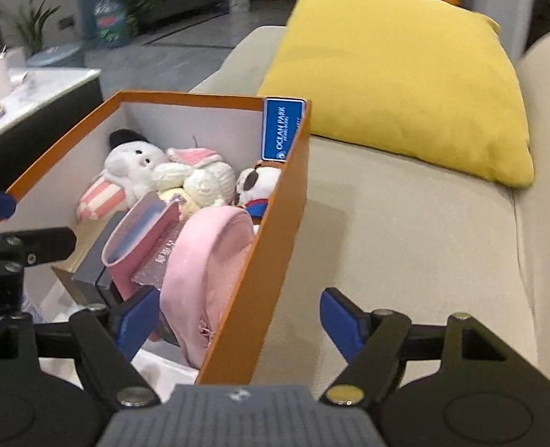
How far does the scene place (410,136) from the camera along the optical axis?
1.305 ft

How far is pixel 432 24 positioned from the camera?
1.359 feet

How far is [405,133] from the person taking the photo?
0.399m

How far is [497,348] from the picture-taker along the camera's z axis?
0.068 m

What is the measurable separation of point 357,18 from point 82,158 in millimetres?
425

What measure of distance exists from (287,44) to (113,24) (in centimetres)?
249.1

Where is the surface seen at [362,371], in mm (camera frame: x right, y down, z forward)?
(19, 31, 66)

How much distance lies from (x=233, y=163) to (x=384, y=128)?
0.660ft

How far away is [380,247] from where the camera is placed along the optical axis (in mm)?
331

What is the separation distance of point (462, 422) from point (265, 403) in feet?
0.118

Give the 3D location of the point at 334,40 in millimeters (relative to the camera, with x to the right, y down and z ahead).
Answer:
(90, -259, 442)

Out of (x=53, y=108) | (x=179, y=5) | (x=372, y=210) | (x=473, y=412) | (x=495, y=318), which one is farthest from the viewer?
(x=179, y=5)

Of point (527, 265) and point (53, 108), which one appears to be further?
point (53, 108)

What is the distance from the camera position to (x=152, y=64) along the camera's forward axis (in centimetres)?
191.0

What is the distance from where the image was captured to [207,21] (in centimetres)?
280.0

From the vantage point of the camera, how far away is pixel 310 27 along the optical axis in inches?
18.13

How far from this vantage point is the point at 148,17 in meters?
2.346

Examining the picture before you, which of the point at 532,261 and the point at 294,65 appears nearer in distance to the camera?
the point at 532,261

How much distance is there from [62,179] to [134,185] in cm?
7.0

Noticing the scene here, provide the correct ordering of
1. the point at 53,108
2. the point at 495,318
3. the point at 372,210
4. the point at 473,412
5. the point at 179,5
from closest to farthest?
the point at 473,412 → the point at 495,318 → the point at 372,210 → the point at 53,108 → the point at 179,5

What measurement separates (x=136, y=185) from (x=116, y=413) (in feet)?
0.908

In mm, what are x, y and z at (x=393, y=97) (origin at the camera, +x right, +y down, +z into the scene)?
(153, -156, 401)

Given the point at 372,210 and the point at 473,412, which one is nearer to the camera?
the point at 473,412
